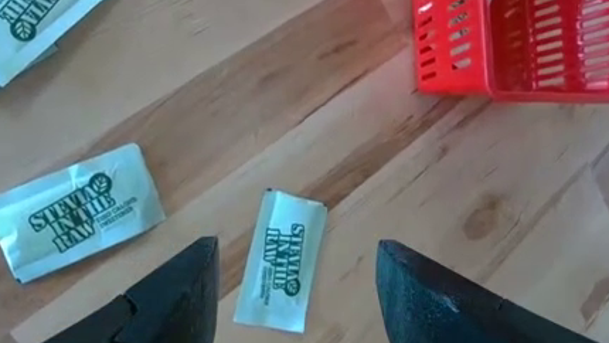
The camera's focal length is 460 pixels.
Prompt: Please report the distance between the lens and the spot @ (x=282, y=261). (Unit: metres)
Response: I'd say 0.217 metres.

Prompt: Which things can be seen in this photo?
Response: There are three pale packets with green print, part of a red plastic basket, two dark gripper fingers and a wooden surface.

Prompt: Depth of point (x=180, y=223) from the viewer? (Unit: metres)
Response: 0.195 metres.

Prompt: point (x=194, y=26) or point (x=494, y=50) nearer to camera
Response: Should be point (x=194, y=26).

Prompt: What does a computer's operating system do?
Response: It manages the computer's hardware and lets other programs run on it.

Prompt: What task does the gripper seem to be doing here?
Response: It seems to be picking up small packets, perhaps to put them in the basket.

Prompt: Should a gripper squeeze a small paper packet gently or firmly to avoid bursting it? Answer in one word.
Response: Gently

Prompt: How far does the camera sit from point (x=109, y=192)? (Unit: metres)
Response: Roughly 0.180 metres from the viewpoint.

